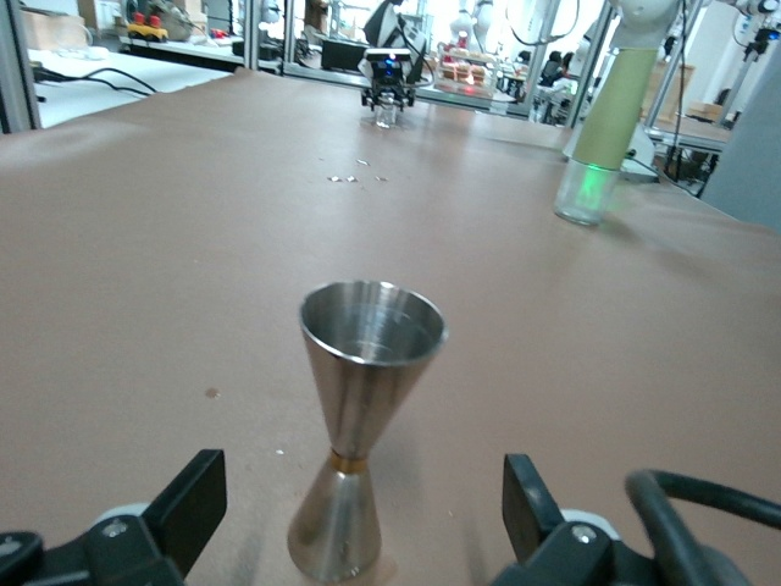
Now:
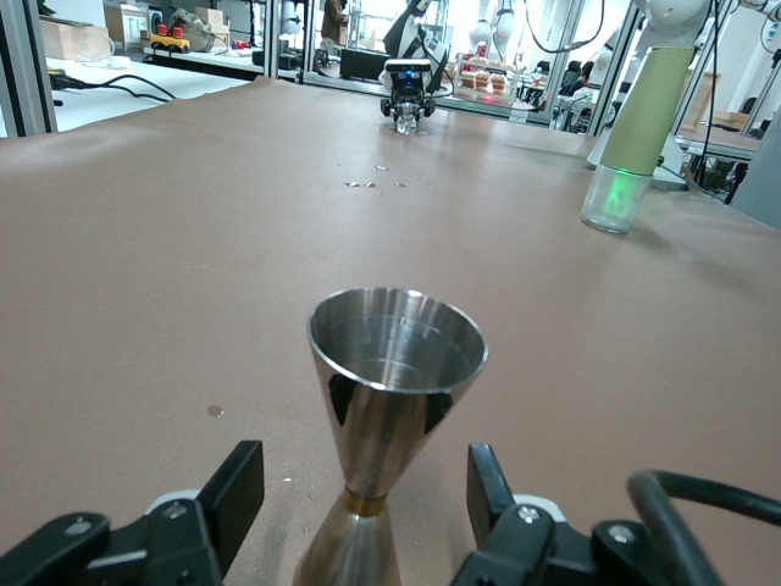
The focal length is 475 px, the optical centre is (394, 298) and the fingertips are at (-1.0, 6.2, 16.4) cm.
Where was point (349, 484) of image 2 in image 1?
[335, 446]
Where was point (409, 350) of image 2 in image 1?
[384, 333]
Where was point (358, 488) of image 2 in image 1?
[342, 449]
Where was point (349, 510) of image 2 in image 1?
[335, 470]
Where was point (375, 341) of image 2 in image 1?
[355, 326]
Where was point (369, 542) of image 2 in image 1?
[352, 496]
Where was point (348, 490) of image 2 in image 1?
[334, 452]
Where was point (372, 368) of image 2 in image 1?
[353, 348]
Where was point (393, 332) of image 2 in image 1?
[370, 318]
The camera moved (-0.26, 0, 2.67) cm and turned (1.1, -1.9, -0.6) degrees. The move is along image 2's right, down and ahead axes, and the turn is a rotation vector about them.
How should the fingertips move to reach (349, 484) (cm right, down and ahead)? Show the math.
Same point in image 1: (335, 446)
Lens distortion: small
Without the rotation = (335, 446) rotated by (-1.1, 1.9, 0.6) degrees = (349, 455)
Parallax in y = 455 - 484 = -29 px
Pixels from centre = 455 - 298 = 157 px
Depth = (focal length * move down - pixels from centre * move ahead) / parallax = (475 * 0 - 157 * 2.67) / (-29) = (0 - 419.19) / (-29) = -419.19 / (-29) = 14.5 cm
Right of the camera = (x - centre x) * depth / focal length = (349 - 394) * 14.5 / 475 = -1.4 cm
Down from the camera = (y - centre y) * depth / focal length = (484 - 298) * 14.5 / 475 = 5.7 cm
From the fingertips = (right, down, depth) - fingertips = (-1.4, 5.7, 14.5) - (-1.0, 6.2, 16.4) = (-0.4, -0.5, -1.9) cm
Would closing now pinch that exact spot? yes
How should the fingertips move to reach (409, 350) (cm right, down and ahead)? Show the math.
Same point in image 1: (384, 333)
Lens distortion: small
Without the rotation = (384, 333) rotated by (-1.1, 1.9, 0.6) degrees = (399, 342)
Parallax in x = 399 - 409 = -10 px
Pixels from centre = 399 - 394 = 5 px
Depth = (focal length * move right - pixels from centre * move ahead) / parallax = (475 * (-0.26) - 5 * 2.67) / (-10) = (-123.5 - 13.35) / (-10) = -136.85 / (-10) = 13.7 cm
Right of the camera = (x - centre x) * depth / focal length = (409 - 394) * 13.7 / 475 = 0.4 cm
Down from the camera = (y - centre y) * depth / focal length = (350 - 298) * 13.7 / 475 = 1.5 cm
From the fingertips = (right, down, depth) - fingertips = (0.4, 1.5, 13.7) - (-1.0, 6.2, 16.4) = (1.4, -4.7, -2.7) cm
Would closing now pinch that exact spot? no
